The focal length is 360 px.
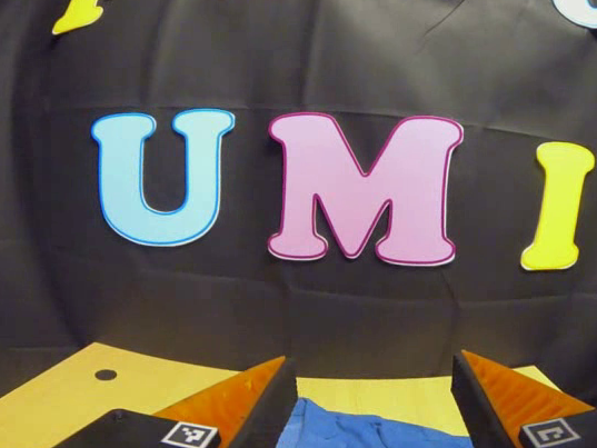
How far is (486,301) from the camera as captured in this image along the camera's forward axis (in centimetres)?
62.5

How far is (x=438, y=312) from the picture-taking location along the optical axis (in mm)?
649

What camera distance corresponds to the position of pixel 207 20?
1.998 feet

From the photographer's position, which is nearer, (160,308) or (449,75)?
(449,75)

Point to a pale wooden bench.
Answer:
(50, 407)

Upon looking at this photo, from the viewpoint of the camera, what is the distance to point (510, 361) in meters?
0.647

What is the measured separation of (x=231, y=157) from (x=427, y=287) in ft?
1.535

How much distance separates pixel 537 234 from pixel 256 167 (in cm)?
56.6

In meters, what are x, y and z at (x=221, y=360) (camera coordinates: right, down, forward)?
(-0.190, 0.356, 0.761)

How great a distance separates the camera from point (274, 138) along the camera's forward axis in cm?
63.0

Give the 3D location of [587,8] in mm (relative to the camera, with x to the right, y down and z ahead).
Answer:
(605, -554, 445)

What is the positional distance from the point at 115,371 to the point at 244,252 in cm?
48.6

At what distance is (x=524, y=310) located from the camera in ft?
2.023

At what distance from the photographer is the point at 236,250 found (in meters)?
0.692

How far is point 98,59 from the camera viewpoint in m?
0.670

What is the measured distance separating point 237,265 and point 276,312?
0.444 ft

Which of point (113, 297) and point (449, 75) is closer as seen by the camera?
point (449, 75)
